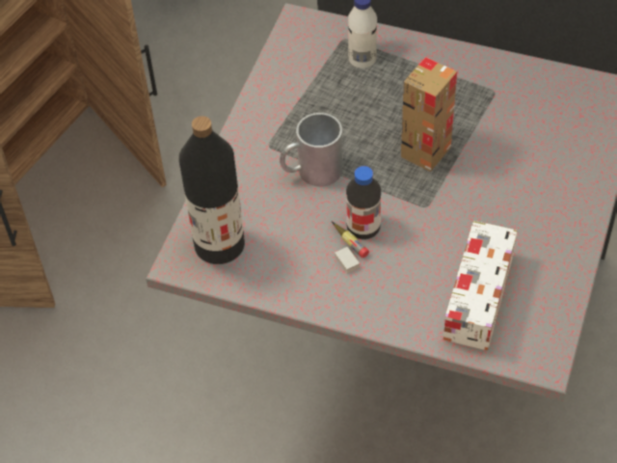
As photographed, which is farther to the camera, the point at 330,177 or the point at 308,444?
the point at 308,444

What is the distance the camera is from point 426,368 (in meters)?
3.03

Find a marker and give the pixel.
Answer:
(352, 241)

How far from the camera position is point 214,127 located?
351.0cm

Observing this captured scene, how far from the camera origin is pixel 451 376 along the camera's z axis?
3.02 meters

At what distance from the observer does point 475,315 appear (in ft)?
6.63

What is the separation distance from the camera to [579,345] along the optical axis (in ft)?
10.03

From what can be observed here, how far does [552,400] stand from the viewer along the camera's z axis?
2.97 m

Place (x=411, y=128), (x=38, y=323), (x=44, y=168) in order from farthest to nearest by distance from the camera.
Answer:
(x=44, y=168) → (x=38, y=323) → (x=411, y=128)

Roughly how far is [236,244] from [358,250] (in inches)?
8.11

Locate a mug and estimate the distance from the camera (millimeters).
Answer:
(317, 158), 2213 millimeters

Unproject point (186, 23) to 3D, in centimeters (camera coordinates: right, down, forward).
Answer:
(-35.8, -61.0, 375.8)

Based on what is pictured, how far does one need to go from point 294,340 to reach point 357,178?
105.6cm

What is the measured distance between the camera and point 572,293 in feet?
6.96

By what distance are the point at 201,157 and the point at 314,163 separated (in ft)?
0.99

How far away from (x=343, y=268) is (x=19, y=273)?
1.16 meters

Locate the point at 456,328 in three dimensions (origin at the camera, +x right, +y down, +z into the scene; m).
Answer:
(0.235, 0.154, 2.038)

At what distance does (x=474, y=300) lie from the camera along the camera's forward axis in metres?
2.04

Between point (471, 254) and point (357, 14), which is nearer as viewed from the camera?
point (471, 254)
